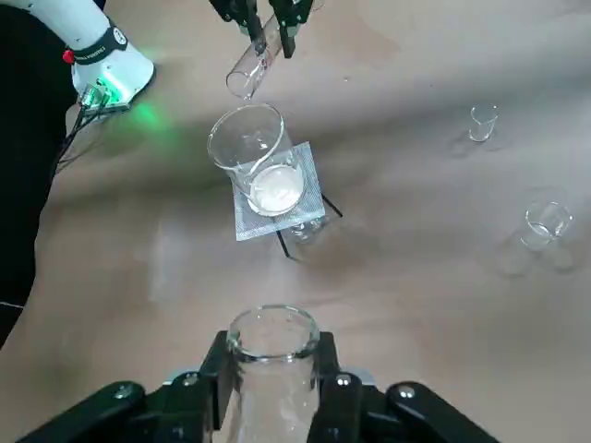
Prompt: What's the distance to the conical flask at 273,368 from the camera position? Roughly is fine.
Response: Approx. 13 centimetres

Prompt: Less than 100 centimetres from the camera: is that where the surface at 565,18 is? Reply YES or NO.
Response: YES

Prompt: What's the camera's distance to the surface at 479,407? Roughly is fine.
Response: Approx. 43 centimetres

Prompt: How much deeper does the surface at 393,262 sit in the image than the surface at 273,325? Roughly is fine.
Response: Approx. 39 centimetres

Prompt: Estimate, in the real 3D scene, the distance from the surface at 388,352 to the conical flask at 273,368. Roughly is fine.
Response: Approx. 40 centimetres

Prompt: distance from the surface at 522,396 to the surface at 393,262? Roughly is fine.
Response: Approx. 22 centimetres

